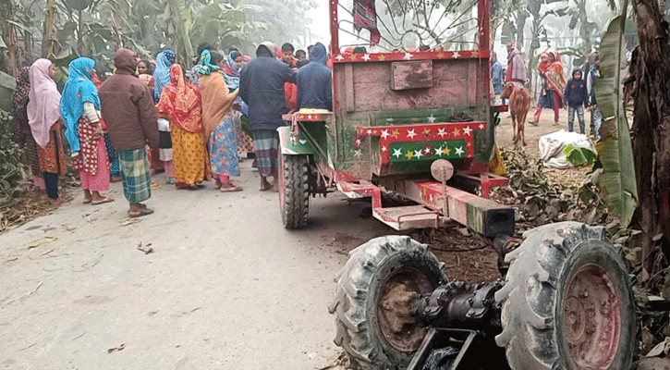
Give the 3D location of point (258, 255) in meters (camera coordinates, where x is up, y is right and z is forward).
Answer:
(-0.64, -0.70, 5.03)

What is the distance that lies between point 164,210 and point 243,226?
57.3 inches

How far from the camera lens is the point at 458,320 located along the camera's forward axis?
7.37 ft

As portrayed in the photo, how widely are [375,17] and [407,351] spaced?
3904 mm

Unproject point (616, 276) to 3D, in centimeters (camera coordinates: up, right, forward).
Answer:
(-36, 112, 221)

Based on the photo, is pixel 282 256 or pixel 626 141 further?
pixel 282 256

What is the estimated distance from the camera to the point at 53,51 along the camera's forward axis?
10.1 meters

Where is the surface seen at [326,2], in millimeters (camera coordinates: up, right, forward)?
(1595, -73, 4836)

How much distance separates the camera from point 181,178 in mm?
8203

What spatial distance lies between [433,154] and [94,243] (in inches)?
143

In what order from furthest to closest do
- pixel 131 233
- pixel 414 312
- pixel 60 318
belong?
pixel 131 233 → pixel 60 318 → pixel 414 312

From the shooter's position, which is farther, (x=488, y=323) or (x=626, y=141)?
(x=626, y=141)

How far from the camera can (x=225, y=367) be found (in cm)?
307

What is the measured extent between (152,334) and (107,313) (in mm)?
586

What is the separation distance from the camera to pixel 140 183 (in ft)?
21.5

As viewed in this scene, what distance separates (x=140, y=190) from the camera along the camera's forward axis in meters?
6.59

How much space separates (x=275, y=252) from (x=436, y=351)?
9.81 ft

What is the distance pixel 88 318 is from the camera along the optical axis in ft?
12.6

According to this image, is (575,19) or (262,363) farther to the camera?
(575,19)

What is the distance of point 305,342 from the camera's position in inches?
130

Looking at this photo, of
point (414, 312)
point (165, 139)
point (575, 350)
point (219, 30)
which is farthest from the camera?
point (219, 30)

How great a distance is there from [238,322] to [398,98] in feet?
7.34

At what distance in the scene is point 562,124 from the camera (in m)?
13.9
